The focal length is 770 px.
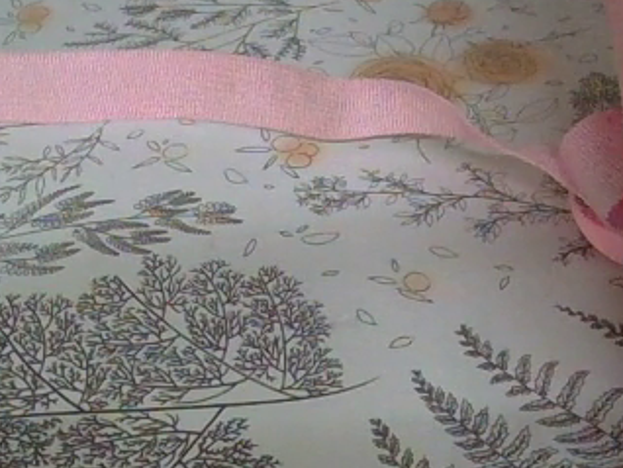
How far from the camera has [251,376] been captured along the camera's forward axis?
195 millimetres

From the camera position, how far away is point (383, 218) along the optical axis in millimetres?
234

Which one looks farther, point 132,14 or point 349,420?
point 132,14

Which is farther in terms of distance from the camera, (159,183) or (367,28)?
(367,28)

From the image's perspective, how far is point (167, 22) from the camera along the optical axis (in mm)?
313

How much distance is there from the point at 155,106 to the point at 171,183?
0.112 ft

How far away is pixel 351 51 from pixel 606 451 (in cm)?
17.8

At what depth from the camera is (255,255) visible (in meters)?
0.224

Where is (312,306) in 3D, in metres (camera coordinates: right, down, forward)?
(0.000, 0.020, 0.210)

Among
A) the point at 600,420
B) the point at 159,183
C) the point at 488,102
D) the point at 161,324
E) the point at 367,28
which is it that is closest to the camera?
the point at 600,420

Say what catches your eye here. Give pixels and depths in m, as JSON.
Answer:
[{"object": "long pink strap", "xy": [153, 89], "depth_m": 0.259}]

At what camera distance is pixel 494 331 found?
204 millimetres

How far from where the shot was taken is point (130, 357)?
0.199m

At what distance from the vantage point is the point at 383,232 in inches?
9.07

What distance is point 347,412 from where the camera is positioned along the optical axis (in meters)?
0.187

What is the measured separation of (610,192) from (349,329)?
79mm

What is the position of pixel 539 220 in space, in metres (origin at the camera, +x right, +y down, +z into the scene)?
(0.069, -0.004, 0.233)

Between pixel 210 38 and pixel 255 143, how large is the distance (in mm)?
69
